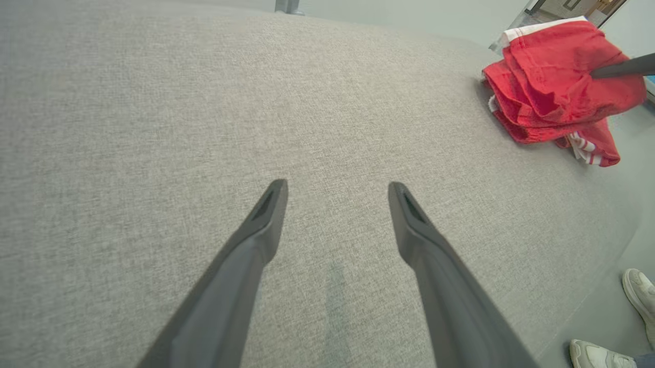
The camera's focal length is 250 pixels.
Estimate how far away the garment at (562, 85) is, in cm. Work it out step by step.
Actual span ≈ 15.1 cm
Opposite edges: (540, 141), (589, 21)
Apparent span = √((589 − 540)² + (141 − 21)²) = 130 px
Distance from the camera = focal length × actual span ÷ apparent span = 250 × 15.1 ÷ 130 = 29.0 cm
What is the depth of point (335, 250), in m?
0.156
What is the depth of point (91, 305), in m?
0.106
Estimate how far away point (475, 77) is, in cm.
38.8
